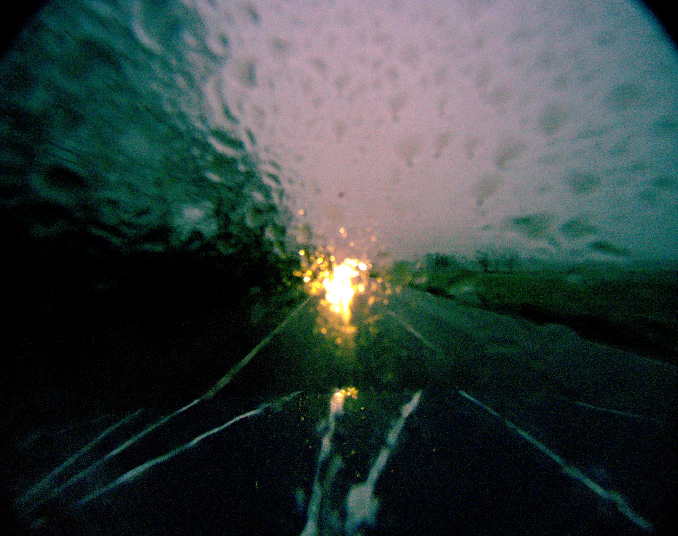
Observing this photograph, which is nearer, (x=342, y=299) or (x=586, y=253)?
(x=586, y=253)

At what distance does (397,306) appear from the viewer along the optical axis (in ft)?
32.5

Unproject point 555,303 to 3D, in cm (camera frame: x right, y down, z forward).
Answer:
(1725, 264, 1910)

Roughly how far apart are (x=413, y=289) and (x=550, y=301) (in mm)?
12306

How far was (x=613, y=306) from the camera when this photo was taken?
18.1 m

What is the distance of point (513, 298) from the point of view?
22023 mm

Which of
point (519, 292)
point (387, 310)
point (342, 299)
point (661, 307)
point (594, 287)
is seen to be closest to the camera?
point (387, 310)

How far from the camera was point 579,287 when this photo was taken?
34.9 m

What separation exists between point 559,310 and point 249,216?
27145mm

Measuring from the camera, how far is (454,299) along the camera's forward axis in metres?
13.3

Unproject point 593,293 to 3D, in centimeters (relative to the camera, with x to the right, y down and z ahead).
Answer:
(2781, 251, 2620)

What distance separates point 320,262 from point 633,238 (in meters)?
76.8

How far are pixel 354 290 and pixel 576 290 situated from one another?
99.3 feet

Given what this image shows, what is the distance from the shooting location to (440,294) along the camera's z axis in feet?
49.6

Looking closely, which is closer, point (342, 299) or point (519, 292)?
point (342, 299)

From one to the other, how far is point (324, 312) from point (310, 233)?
186ft

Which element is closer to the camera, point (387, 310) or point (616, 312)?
point (387, 310)

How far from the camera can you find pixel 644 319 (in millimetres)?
13482

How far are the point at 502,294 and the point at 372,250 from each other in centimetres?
2858

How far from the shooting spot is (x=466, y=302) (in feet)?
38.9

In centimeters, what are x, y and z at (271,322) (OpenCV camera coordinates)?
(-235, 178, 814)

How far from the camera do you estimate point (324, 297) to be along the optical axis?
13.8 metres

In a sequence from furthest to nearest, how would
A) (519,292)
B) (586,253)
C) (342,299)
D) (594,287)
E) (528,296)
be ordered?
1. (594,287)
2. (519,292)
3. (528,296)
4. (342,299)
5. (586,253)
